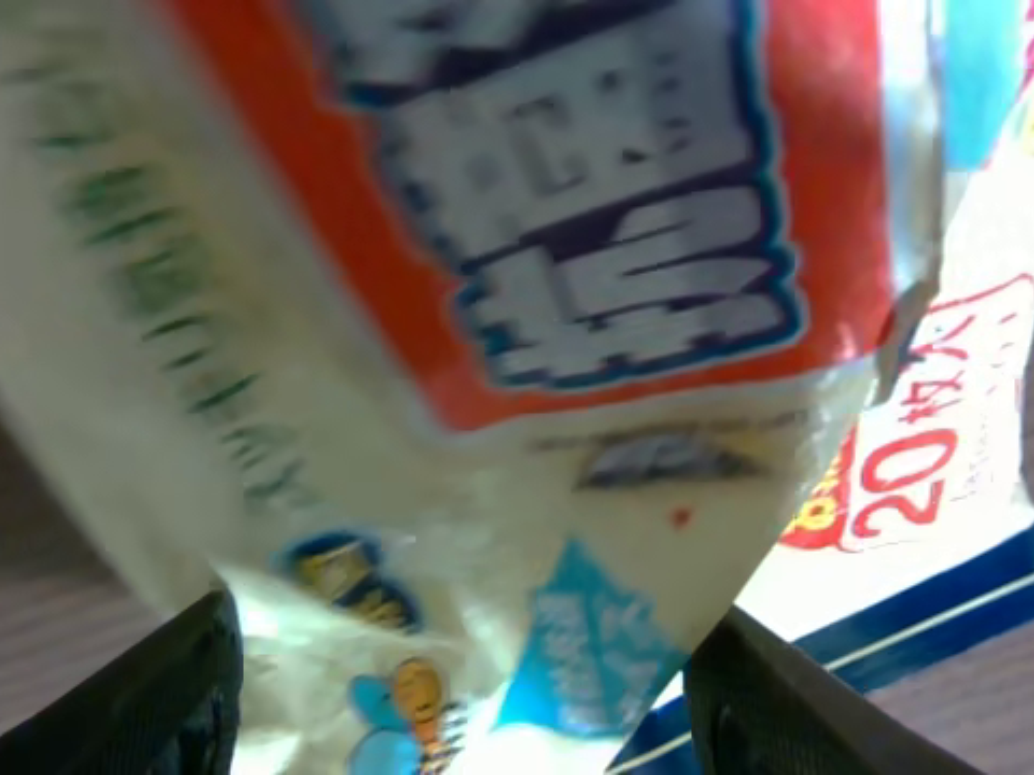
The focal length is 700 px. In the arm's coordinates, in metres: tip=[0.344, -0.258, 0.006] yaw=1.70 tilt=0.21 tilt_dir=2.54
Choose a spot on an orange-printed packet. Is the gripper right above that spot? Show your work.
Orange-printed packet: at (423, 283)
Where the gripper would land: (448, 636)
Gap right in the picture ≈ -0.006 m
Gap up in the picture ≈ 0.052 m
Picture right, in the arm's axes = (cos(yaw), sin(yaw)) = (cos(1.70), sin(1.70)) = (-0.129, 0.992)
Picture up, in the arm's axes = (-sin(yaw), cos(yaw)) = (-0.992, -0.129)
Move = gap right × picture right + gap up × picture up = -0.006 × (-0.129, 0.992) + 0.052 × (-0.992, -0.129) = (-0.051, -0.013) m
New position = tip + move = (0.344, -0.258) + (-0.051, -0.013) = (0.293, -0.271) m
Distance to move = √((-0.051)² + (-0.013)²) = 0.053 m
Lined up (within 0.02 m)? 0.053 ≥ 0.02, so no
